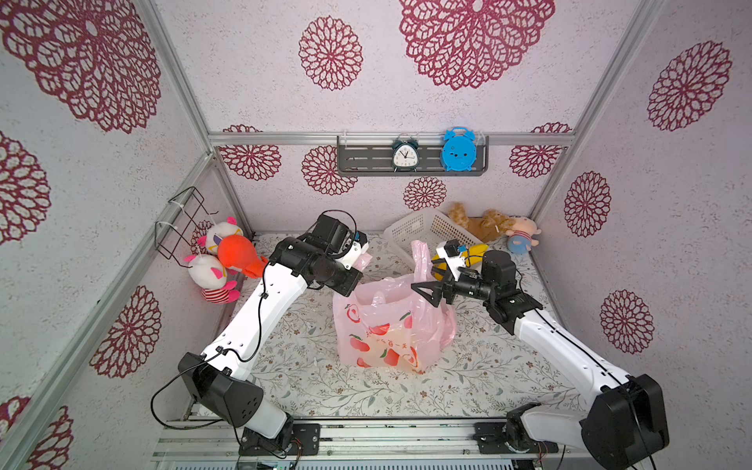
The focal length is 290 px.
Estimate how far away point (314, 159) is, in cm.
102.5
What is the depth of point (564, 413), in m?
0.559
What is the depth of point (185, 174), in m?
0.866
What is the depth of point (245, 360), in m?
0.406
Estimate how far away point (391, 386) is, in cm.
84.2
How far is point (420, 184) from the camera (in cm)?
111.7
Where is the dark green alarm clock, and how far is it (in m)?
(405, 156), 0.918 m
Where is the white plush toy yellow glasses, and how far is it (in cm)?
(220, 230), 97.2 cm
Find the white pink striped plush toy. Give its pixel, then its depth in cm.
(206, 271), 83.9 cm
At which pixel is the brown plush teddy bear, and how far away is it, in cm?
(494, 224), 109.3 cm
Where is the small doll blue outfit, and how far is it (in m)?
(519, 241), 1.123 m
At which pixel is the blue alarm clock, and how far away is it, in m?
(459, 149), 0.915 m
